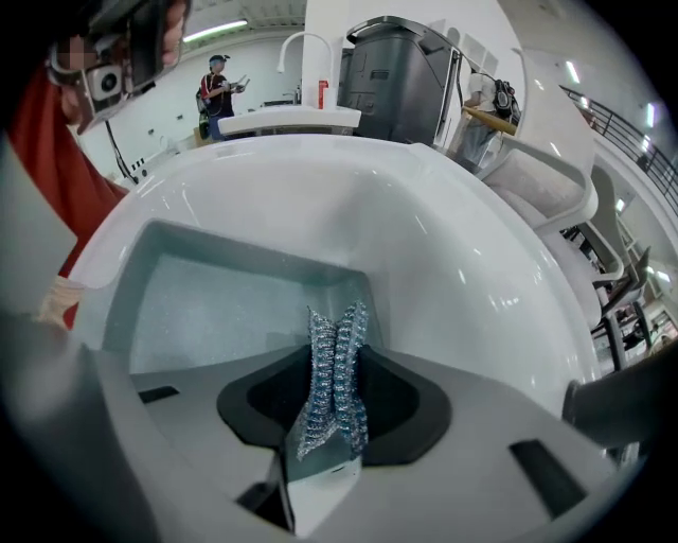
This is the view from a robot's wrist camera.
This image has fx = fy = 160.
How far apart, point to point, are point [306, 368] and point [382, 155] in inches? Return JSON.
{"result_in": 9.1}
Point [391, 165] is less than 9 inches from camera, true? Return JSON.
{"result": true}
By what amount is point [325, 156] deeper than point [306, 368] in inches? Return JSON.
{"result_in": 2.9}
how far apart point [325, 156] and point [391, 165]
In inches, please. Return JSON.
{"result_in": 2.9}
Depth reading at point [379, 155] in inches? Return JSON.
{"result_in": 6.7}
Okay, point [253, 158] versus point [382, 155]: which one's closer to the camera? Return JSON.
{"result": "point [253, 158]"}
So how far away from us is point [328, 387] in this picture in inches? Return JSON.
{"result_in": 3.2}
